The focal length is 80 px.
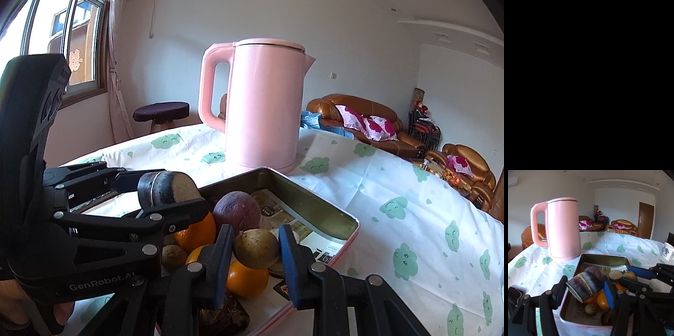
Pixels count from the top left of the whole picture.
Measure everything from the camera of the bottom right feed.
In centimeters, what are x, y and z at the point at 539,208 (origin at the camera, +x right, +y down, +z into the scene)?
(-16.3, -14.9, 18.4)

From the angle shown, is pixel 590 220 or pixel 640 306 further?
pixel 590 220

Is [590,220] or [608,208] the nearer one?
[590,220]

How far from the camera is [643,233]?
3488mm

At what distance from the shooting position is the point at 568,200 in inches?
7.99

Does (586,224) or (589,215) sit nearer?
(586,224)

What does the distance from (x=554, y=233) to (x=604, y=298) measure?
241 mm

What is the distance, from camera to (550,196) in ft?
5.990

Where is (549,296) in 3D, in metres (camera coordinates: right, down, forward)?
(-0.042, 0.044, 0.063)

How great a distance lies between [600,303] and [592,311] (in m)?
0.023

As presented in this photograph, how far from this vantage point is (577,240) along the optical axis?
0.296 m

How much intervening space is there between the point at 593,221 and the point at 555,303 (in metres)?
4.349

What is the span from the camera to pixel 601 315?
0.117 m

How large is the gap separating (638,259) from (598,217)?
13.390 feet

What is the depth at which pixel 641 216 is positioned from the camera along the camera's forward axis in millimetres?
3188

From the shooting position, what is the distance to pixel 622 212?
11.732ft

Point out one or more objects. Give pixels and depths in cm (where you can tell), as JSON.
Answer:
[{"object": "round brown-green fruit", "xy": [629, 275], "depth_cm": 12.0}, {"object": "tall pink kettle", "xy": [562, 228], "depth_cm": 23.6}, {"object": "phone", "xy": [514, 295]}, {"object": "purple passion fruit", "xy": [594, 270], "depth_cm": 16.8}, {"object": "white mug", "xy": [668, 251]}, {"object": "pink-rimmed metal tray", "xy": [599, 256], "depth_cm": 24.7}]

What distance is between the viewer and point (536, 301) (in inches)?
2.11
